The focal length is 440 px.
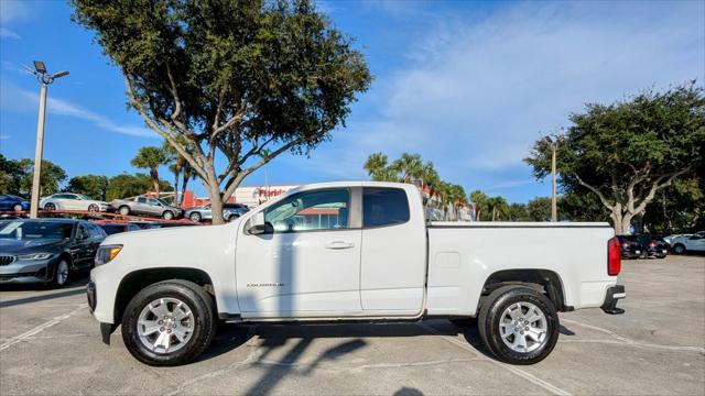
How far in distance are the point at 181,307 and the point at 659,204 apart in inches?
2041

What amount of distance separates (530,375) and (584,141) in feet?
106

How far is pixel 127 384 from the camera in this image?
396 cm

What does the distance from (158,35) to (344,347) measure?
16.3m

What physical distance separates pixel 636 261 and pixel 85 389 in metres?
28.6

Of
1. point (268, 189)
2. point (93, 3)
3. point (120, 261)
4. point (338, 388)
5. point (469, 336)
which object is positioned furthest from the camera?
point (268, 189)

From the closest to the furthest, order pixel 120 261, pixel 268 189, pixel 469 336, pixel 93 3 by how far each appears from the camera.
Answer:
pixel 120 261 → pixel 469 336 → pixel 93 3 → pixel 268 189

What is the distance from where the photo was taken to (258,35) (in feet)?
54.9

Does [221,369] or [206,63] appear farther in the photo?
[206,63]

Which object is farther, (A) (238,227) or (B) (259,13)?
(B) (259,13)

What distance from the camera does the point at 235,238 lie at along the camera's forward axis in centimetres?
458

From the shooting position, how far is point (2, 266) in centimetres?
852

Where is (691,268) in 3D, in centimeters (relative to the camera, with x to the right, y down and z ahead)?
(1518, 318, 1953)

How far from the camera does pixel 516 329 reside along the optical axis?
4.66m

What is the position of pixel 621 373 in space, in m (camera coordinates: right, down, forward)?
(2.71, 1.77, 4.39)

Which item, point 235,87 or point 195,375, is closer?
point 195,375

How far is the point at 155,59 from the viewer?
17.6 metres

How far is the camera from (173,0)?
16984mm

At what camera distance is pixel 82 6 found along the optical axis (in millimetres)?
16469

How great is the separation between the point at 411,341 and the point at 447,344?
441mm

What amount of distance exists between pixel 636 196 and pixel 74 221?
134 feet

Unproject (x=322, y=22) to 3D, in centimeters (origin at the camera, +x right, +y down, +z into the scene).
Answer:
(-127, -737, 1828)

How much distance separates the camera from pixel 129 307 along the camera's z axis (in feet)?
14.5
